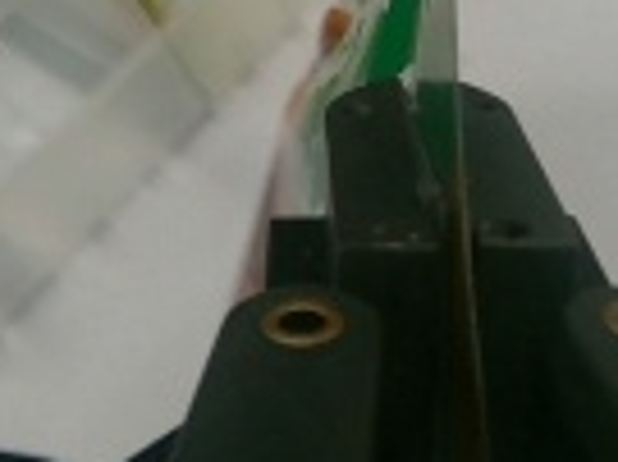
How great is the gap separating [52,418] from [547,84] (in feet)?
0.596

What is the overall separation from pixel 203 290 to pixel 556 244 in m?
0.237

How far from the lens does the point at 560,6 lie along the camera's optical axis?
32.8cm

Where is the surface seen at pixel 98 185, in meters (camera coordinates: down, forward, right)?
(-0.015, 0.319, -0.067)

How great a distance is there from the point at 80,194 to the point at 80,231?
0.61 inches

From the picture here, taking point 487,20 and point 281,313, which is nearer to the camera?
point 281,313

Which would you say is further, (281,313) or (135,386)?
(135,386)

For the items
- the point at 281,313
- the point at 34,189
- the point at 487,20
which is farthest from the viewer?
the point at 487,20

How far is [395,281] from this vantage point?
8.1 centimetres

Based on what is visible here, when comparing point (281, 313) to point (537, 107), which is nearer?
point (281, 313)

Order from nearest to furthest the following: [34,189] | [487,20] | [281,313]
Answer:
[281,313] < [34,189] < [487,20]

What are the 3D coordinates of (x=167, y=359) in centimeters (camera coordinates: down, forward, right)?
(3.7, 30.0, -4.2)

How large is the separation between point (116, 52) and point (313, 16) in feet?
0.260

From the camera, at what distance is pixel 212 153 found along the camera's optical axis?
0.338 metres

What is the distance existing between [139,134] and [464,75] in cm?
10.8

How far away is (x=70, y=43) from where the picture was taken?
0.390 m

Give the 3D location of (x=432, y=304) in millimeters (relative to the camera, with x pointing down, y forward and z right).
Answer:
(6, 82, 10)

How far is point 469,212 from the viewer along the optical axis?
8.4 centimetres

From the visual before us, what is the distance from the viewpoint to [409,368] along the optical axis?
82 millimetres

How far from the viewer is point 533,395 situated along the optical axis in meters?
0.080

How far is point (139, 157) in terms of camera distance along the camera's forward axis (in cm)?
32.8

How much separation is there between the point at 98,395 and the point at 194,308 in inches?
1.46

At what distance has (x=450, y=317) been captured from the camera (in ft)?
0.268
